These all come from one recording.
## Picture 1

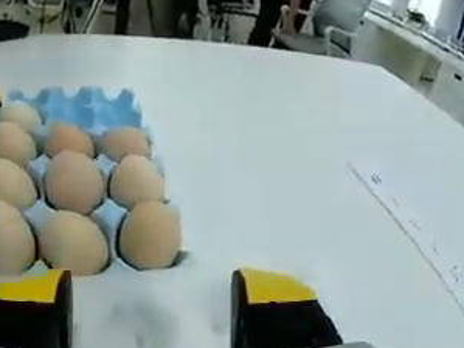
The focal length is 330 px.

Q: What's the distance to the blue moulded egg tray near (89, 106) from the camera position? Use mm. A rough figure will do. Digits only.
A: 303
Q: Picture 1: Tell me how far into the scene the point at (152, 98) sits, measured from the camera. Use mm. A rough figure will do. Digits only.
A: 426
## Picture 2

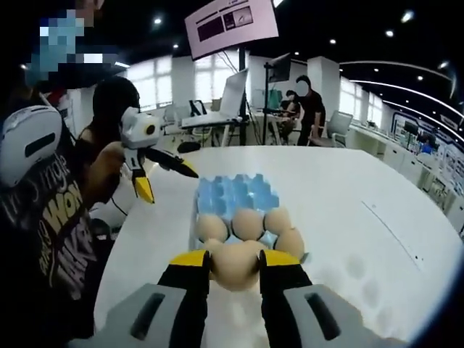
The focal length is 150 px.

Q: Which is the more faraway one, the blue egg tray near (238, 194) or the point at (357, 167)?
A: point at (357, 167)
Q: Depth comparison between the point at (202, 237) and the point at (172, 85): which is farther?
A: point at (172, 85)
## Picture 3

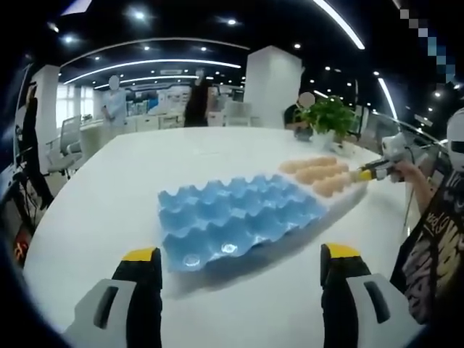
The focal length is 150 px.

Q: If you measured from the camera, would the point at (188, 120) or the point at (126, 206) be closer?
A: point at (126, 206)
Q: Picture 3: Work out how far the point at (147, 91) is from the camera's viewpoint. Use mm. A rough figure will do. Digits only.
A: 3690
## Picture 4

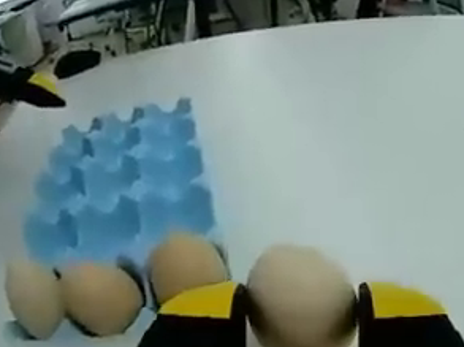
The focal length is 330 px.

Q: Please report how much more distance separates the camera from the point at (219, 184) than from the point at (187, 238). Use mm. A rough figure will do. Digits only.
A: 106
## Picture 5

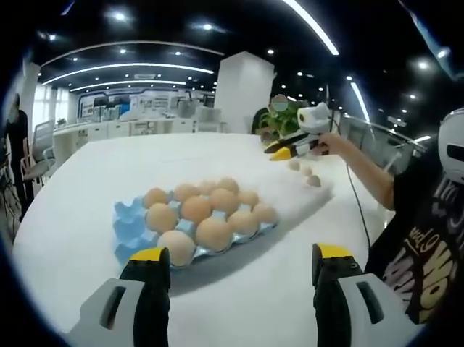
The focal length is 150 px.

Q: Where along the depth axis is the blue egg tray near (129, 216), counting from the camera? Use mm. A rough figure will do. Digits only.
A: 180
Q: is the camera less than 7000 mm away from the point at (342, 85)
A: Yes.
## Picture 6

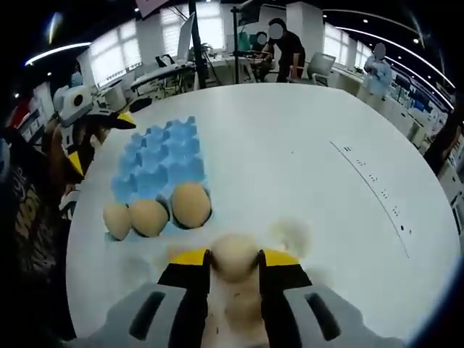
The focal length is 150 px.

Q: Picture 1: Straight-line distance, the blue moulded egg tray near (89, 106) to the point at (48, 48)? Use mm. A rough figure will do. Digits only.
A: 293
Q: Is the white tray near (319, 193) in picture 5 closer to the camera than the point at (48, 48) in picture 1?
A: Yes.
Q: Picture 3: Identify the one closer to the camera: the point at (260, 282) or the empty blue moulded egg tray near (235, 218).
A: point at (260, 282)
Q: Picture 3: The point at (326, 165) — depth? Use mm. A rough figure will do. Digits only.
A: 360
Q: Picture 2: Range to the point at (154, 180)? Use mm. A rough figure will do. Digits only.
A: 402
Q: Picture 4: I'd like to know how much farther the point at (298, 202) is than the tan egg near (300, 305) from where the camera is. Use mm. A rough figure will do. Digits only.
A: 145
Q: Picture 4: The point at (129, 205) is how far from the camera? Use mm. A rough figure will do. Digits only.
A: 212
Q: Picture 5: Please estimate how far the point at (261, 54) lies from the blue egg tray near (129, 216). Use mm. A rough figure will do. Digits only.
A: 4337
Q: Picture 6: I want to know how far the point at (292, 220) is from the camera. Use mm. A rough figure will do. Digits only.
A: 171
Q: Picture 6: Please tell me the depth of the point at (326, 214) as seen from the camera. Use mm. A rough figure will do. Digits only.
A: 171
